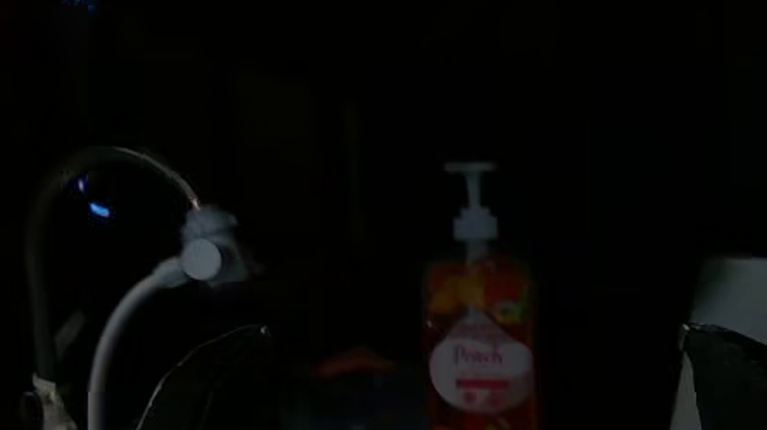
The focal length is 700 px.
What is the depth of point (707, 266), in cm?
55.1
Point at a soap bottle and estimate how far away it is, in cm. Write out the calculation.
Position in the image: (479, 292)
Endpoints: (423, 343), (532, 338)
Size in the image = √((532 − 423)² + (343 − 338)²) = 109 px
Actual size ≈ 8.0 cm
Depth = focal length × actual size / size in the image = 700 × 8.0 / 109 = 51.4 cm
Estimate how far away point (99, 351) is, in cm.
48.1
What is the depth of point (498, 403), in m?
0.502
